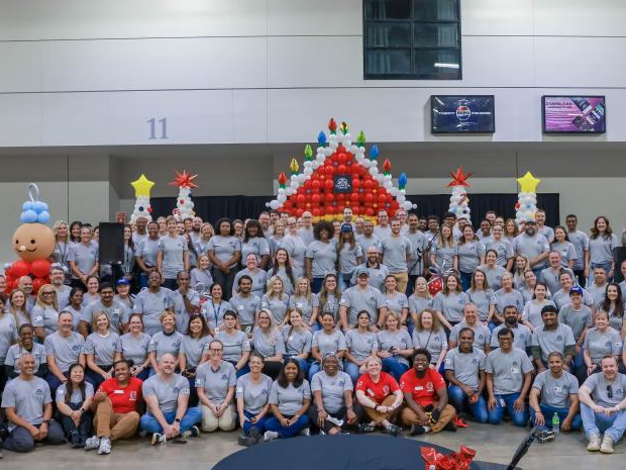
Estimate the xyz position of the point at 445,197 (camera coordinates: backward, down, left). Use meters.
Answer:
(-14.88, -0.80, -2.86)

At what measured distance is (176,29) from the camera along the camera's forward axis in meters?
14.1

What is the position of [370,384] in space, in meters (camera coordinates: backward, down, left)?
(-7.70, 1.67, -0.64)

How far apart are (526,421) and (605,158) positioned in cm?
903

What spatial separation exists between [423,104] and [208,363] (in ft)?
26.6

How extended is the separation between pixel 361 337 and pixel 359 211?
371 cm

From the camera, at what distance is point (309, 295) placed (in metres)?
9.00

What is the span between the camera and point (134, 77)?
554 inches

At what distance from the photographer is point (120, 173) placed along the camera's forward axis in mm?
15699

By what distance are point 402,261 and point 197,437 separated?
154 inches

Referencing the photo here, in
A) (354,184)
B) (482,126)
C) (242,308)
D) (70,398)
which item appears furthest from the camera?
(482,126)

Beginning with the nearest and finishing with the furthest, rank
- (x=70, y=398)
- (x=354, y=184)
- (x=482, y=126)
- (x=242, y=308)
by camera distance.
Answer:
(x=70, y=398), (x=242, y=308), (x=354, y=184), (x=482, y=126)

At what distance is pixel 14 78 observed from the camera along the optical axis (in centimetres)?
1412

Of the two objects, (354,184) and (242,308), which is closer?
(242,308)

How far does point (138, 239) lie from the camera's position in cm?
1048

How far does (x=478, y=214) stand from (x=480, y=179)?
0.77 metres

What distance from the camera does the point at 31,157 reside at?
15.1m

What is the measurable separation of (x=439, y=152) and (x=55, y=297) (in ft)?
29.9

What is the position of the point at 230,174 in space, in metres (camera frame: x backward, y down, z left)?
(-15.72, -1.36, 1.85)

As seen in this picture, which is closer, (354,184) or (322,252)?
(322,252)

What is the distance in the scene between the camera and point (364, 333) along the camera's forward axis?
27.5 feet

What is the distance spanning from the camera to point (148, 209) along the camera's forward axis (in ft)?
39.9

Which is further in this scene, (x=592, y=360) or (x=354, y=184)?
(x=354, y=184)
